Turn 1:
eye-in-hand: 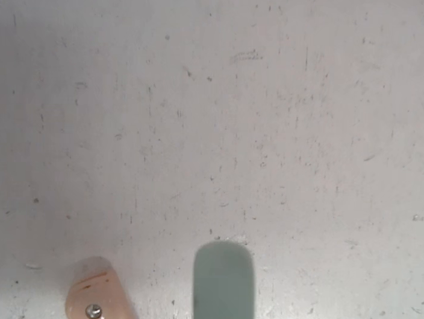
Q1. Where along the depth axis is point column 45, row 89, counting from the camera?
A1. Around 14.0 cm

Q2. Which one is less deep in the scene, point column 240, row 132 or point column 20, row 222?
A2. Point column 20, row 222

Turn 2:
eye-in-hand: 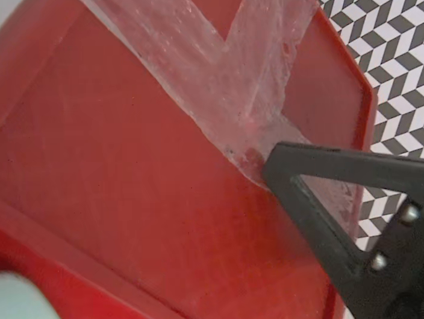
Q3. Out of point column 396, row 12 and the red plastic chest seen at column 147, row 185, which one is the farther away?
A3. Point column 396, row 12

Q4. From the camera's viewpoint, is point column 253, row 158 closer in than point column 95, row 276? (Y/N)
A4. N

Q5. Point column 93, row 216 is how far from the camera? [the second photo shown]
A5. Around 12.3 cm

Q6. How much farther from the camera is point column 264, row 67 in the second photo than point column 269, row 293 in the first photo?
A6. 4.3 cm

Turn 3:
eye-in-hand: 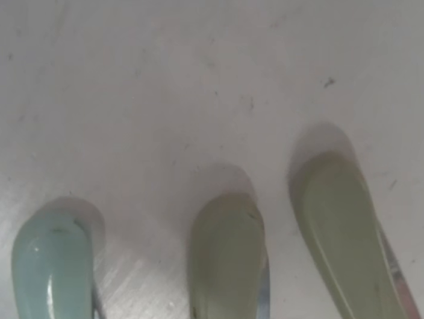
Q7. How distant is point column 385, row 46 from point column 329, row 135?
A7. Around 2.8 cm

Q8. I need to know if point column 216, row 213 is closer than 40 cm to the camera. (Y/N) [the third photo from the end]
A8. Y

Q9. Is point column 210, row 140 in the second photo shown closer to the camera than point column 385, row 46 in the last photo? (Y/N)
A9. N

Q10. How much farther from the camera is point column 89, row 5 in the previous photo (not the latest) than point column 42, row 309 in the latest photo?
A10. 2.5 cm

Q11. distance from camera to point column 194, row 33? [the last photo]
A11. Around 11.6 cm

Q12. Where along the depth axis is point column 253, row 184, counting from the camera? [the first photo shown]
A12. Around 16.2 cm

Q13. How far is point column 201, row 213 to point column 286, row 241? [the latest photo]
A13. Around 3.0 cm

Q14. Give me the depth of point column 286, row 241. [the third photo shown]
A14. Around 13.0 cm

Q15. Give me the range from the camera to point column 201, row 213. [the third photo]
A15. Around 12.1 cm

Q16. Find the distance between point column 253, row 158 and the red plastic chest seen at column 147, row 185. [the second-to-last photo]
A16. Around 6.4 cm

